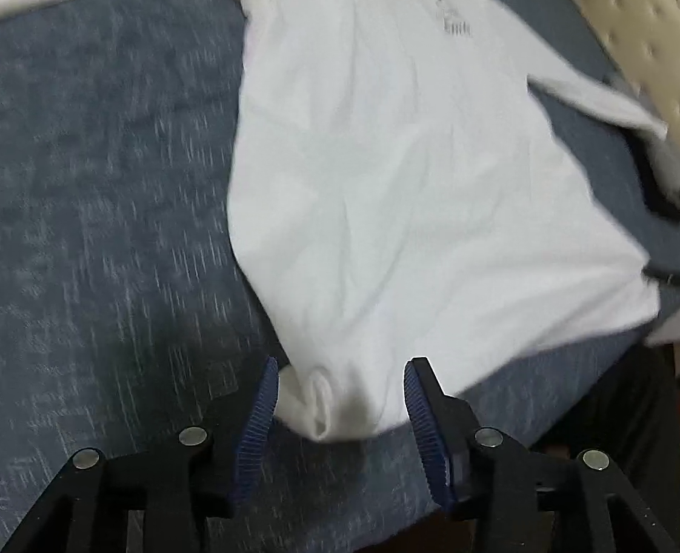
camera to pixel (431, 511) distance pls
I need it in cm. Return JSON.
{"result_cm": 21.9}

how about pixel (501, 390), is it farther than 20 centimetres from the camera
Return JSON.
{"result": true}

Using depth, how far is pixel (501, 390) from pixel (431, 511), in cm? Return JSON.
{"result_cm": 11.2}

Depth comparison between pixel (391, 7) and pixel (134, 86): which is farther? Return JSON.
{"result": "pixel (391, 7)"}

Is pixel (233, 197) in excess of 10 centimetres from the lens? Return JSON.
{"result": true}

Tell me the distance from the camera to pixel (596, 515). I need it in cm. Return JSON.
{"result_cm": 5.0}

Checking: how far is pixel (142, 51) from my camera right now, in cm? Return JSON.
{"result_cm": 19.5}

